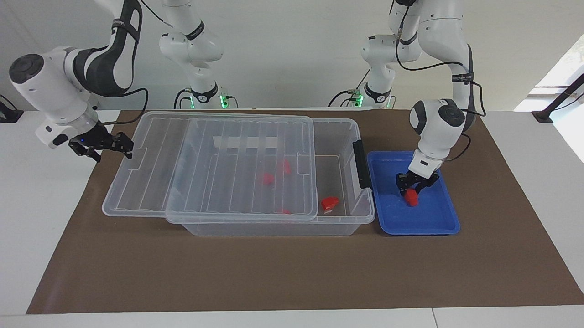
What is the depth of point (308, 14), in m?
1.533
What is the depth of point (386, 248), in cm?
89.2
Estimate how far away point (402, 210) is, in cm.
96.7
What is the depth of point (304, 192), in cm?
80.6
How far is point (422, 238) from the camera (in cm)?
90.9
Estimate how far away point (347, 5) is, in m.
1.493
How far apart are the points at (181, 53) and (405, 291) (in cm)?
114.7
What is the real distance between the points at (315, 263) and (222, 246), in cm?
29.5
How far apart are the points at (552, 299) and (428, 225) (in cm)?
37.7
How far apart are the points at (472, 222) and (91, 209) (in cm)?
129.1
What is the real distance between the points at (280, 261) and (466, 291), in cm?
55.5
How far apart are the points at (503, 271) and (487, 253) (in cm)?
6.1
